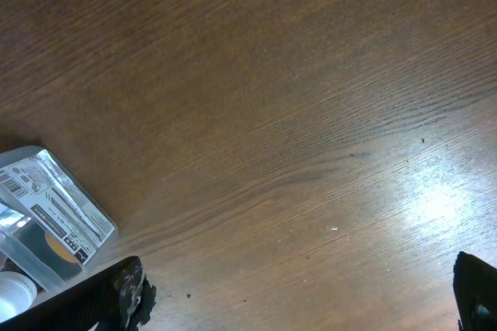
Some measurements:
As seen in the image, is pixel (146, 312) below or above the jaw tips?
below
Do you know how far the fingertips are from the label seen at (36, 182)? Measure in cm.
23.7 cm
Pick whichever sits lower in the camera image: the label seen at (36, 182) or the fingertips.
the fingertips
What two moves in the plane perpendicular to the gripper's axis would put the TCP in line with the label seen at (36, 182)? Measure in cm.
19.5 cm to the left, then 3.6 cm down
